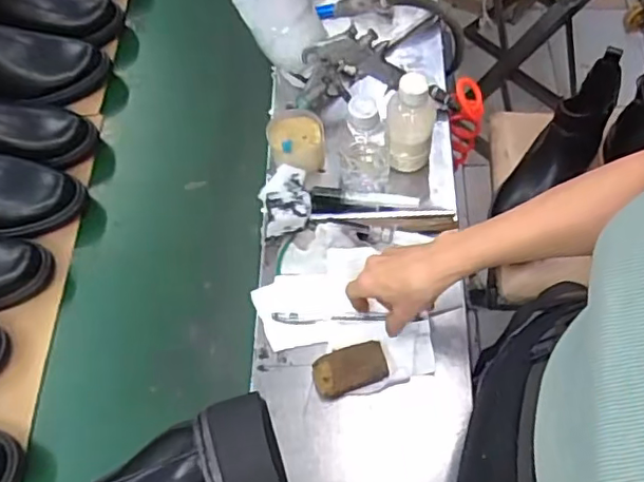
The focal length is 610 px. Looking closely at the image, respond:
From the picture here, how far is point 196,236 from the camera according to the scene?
77.4 cm

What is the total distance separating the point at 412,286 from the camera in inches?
21.62

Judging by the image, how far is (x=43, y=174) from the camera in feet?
2.556

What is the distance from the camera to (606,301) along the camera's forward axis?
0.272 m

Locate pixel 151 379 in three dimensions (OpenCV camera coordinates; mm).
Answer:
(-179, 150, 688)

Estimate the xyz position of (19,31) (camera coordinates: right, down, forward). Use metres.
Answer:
(-0.374, -0.264, 0.842)

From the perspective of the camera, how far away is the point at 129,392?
68.1 cm

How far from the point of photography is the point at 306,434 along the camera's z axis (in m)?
0.616

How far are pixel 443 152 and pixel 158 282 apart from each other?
375mm

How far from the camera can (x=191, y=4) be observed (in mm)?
1002

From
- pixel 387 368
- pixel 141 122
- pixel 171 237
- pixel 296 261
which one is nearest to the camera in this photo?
pixel 387 368

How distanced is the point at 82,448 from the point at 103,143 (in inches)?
15.33

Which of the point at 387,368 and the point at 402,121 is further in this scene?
the point at 402,121

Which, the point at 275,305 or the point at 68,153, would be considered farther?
the point at 68,153

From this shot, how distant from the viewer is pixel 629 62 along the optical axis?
5.687 feet

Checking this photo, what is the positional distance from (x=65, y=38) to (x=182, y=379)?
49.3 cm

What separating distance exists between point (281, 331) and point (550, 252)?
0.299 m

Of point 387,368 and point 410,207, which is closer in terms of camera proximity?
point 387,368

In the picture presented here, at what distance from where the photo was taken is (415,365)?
63.1 cm

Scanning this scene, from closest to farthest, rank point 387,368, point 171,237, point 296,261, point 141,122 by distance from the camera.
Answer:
point 387,368, point 296,261, point 171,237, point 141,122

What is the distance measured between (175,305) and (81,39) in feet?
1.366

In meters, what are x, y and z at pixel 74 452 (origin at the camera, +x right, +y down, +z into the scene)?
(-0.247, 0.217, 0.660)

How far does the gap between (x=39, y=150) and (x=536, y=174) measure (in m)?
0.594
